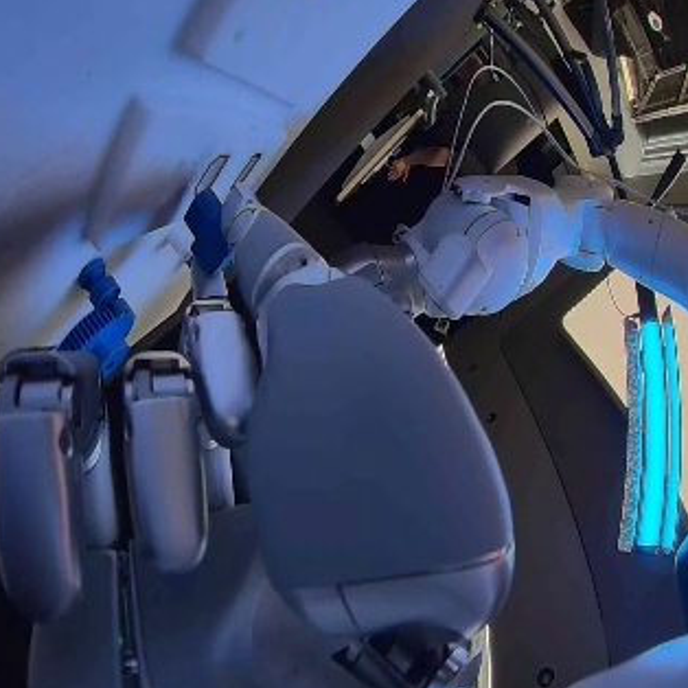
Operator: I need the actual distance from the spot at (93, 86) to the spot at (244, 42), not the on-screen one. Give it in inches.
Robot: 1.9
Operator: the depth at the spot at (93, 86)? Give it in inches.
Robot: 1.6
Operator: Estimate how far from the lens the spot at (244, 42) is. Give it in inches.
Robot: 2.8
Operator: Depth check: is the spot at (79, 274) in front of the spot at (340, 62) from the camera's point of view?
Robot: Yep
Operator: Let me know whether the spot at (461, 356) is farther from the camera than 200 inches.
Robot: Nope
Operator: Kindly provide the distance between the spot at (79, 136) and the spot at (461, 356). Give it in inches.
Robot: 119.3
